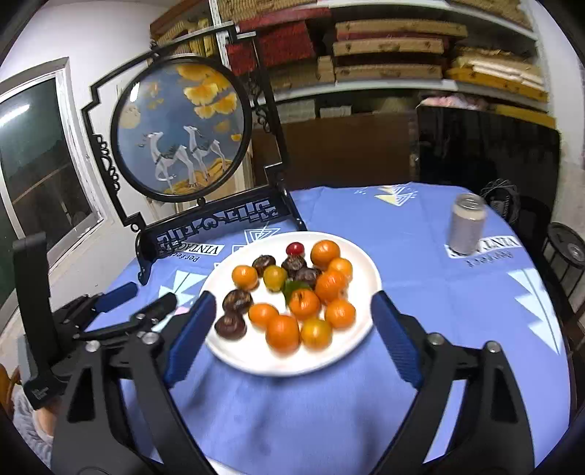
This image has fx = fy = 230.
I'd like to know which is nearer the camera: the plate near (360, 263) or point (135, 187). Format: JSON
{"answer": "plate near (360, 263)"}
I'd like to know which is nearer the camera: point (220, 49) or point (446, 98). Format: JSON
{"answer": "point (446, 98)"}
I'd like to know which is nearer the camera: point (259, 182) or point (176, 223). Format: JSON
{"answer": "point (176, 223)"}
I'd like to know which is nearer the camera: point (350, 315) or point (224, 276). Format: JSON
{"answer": "point (350, 315)"}
